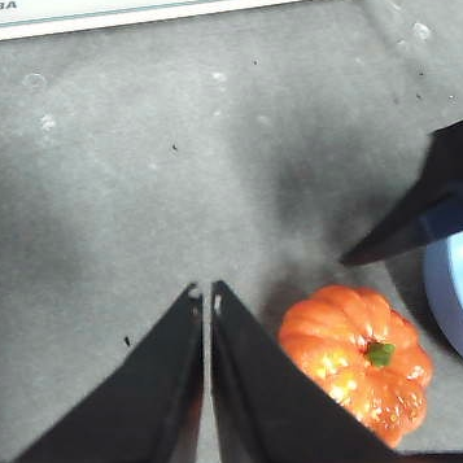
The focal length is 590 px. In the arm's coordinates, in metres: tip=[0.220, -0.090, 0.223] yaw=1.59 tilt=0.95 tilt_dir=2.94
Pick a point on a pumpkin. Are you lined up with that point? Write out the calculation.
Pumpkin: at (357, 356)
Going straight down, the gripper lands at: (93, 433)
Offset right in the image ≈ 0.119 m
Offset up in the image ≈ 0.032 m
Image right, in the arm's axes = (cos(yaw), sin(yaw)) = (cos(1.59), sin(1.59)) = (-0.019, 1.000)
Image up, in the arm's axes = (-sin(yaw), cos(yaw)) = (-1.000, -0.019)
Move = offset right · image right + offset up · image up = 0.119 · (-0.019, 1.000) + 0.032 · (-1.000, -0.019) = (-0.034, 0.118) m
Target = tip + move = (0.220, -0.090) + (-0.034, 0.118) = (0.186, 0.028) m
Length of the move = √((-0.034)² + 0.118²) = 0.123 m
Lined up (within 0.02 m)? 0.123 ≥ 0.02, so no
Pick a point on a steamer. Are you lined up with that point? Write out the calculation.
Steamer: at (108, 0)
Going straight down, the gripper lands at: (93, 433)
Offset right in the image ≈ -0.022 m, ignoring height (the point only appears right of the landing spot because of the viewpoint)
Offset up in the image ≈ 0.227 m
Image right, in the arm's axes = (cos(yaw), sin(yaw)) = (cos(1.59), sin(1.59)) = (-0.019, 1.000)
Image up, in the arm's axes = (-sin(yaw), cos(yaw)) = (-1.000, -0.019)
Move = offset right · image right + offset up · image up = -0.022 · (-0.019, 1.000) + 0.227 · (-1.000, -0.019) = (-0.227, -0.026) m
Target = tip + move = (0.220, -0.090) + (-0.227, -0.026) = (-0.007, -0.116) m
Length of the move = √((-0.227)² + (-0.026)²) = 0.228 m
Lined up (within 0.02 m)? 0.228 ≥ 0.02, so no
